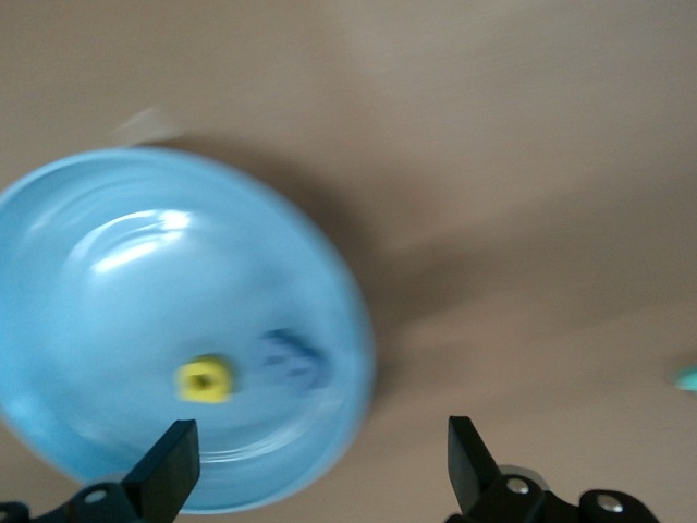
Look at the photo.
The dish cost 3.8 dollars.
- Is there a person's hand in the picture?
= No, there isn't.
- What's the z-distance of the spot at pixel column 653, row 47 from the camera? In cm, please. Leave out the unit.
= 17.0
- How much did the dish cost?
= The dish cost 3.8 dollars.
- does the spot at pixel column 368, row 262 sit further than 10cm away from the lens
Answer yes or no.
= yes
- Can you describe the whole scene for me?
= A round, glossy blue dish sits on a plain beige-brown surface, holding a small yellow piece with a dark center and a blurry dark blue piece. Two black gripper fingers reach in from the bottom, and a bit of something teal peeks in at the right edge. The picture is slightly blurred, and soft shadows fall across the surface.
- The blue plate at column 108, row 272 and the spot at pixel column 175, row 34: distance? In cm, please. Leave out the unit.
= 11.8
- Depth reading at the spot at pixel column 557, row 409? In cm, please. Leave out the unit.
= 22.7
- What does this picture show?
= It shows a shiny blue dish with a small yellow object and a small dark blue object in it, seen from above with black gripper fingers at the bottom edge.
